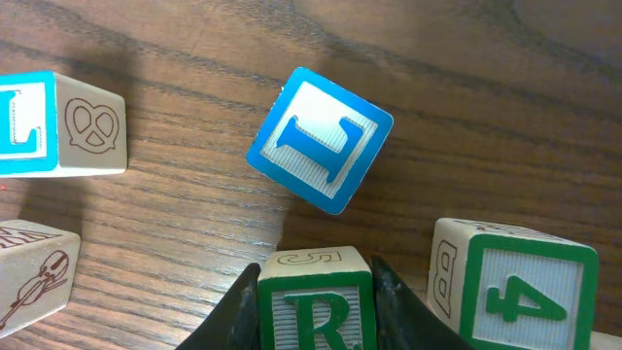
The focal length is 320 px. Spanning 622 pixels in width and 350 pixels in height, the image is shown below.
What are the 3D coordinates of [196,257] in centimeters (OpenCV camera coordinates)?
(-4.2, 3.1, 11.9)

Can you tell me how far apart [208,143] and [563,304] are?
11.7 cm

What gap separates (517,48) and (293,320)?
0.374 ft

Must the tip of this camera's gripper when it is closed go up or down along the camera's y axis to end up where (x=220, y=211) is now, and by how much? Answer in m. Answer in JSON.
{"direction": "up", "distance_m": 0.021}

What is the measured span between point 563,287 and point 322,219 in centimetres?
6.9

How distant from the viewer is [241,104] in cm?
11.8

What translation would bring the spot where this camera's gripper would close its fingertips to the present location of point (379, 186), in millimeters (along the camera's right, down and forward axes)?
(25, -30, 17)

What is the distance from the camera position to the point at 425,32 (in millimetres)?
111

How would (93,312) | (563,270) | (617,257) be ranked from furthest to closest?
(93,312) > (617,257) > (563,270)

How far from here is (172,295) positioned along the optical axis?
11.9 cm

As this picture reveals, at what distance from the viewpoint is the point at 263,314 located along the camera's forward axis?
80 millimetres

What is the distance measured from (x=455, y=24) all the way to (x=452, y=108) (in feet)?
0.097

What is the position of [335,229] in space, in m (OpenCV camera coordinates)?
(0.010, 0.020, 0.113)

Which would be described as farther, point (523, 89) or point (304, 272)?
point (523, 89)

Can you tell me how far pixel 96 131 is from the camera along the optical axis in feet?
0.351

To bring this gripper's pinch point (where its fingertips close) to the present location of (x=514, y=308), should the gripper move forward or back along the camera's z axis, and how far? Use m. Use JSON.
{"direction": "back", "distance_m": 0.017}

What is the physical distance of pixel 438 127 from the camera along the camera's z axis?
11.0 cm

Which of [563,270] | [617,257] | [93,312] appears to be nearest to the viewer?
[563,270]

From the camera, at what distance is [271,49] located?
11.7 cm

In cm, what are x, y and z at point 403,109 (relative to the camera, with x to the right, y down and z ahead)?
(3.4, -2.3, 11.2)

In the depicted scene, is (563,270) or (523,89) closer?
(563,270)

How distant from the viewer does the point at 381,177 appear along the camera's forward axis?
112 mm

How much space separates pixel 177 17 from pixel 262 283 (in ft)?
0.346

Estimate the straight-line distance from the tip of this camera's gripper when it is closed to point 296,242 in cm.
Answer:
2.3

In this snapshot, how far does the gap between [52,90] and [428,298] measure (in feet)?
0.448

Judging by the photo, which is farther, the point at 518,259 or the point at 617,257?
the point at 617,257

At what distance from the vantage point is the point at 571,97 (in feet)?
0.346
